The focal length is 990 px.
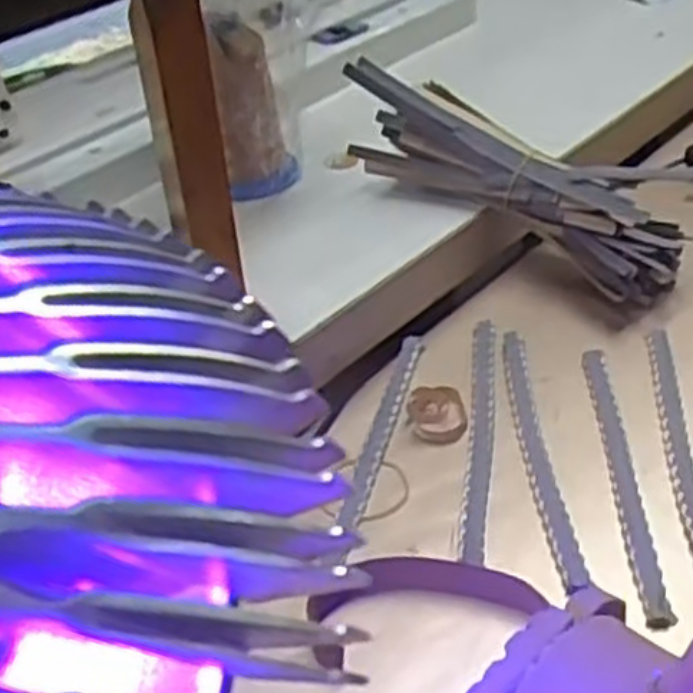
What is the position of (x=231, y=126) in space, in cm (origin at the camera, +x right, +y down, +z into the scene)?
(-6.9, -13.6, 65.5)

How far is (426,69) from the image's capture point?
0.982 meters

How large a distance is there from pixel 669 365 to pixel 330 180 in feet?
0.907

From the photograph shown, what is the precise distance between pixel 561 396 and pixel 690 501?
104 mm

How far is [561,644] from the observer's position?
0.926 ft

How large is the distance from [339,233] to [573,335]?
168mm

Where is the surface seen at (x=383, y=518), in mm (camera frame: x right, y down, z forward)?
(19, 86, 489)

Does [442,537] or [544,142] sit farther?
[544,142]

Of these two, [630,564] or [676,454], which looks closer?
[630,564]

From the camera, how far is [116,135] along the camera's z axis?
0.726 metres

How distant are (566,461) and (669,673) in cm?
28.9

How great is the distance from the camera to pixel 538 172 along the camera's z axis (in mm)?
613

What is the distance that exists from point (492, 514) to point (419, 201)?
0.254m

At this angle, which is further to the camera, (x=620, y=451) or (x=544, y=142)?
(x=544, y=142)

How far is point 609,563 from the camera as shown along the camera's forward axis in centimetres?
44.3

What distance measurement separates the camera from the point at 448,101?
2.096ft

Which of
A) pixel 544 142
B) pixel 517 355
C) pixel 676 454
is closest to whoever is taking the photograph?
pixel 676 454

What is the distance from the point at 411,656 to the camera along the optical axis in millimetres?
417

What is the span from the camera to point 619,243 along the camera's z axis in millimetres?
587

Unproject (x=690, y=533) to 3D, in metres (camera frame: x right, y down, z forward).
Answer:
(0.163, 0.088, 0.448)

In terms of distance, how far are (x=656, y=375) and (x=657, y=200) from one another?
19.5 cm

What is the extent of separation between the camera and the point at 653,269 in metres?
0.588

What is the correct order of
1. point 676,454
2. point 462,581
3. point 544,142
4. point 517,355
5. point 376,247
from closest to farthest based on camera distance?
point 462,581 → point 676,454 → point 517,355 → point 376,247 → point 544,142
